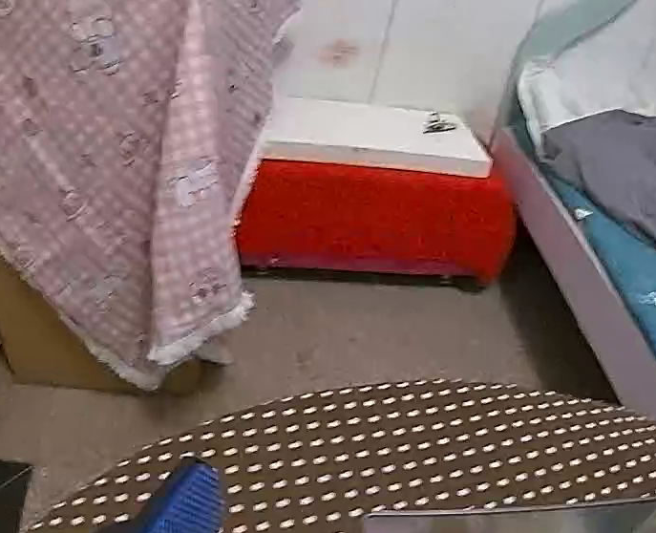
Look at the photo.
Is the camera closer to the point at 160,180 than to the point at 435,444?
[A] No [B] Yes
A
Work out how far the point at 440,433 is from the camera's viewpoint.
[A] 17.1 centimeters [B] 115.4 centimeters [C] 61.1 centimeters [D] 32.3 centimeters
D
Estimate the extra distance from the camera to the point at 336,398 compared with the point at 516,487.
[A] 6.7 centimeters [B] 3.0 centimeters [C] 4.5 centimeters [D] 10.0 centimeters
C
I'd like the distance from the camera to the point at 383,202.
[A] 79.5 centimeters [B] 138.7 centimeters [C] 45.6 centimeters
B
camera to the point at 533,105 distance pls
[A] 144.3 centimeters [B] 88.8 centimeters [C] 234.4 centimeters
A
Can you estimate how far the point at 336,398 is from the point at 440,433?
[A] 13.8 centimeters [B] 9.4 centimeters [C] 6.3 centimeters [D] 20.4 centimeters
C
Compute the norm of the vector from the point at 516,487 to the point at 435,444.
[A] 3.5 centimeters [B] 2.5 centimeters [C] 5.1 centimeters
C
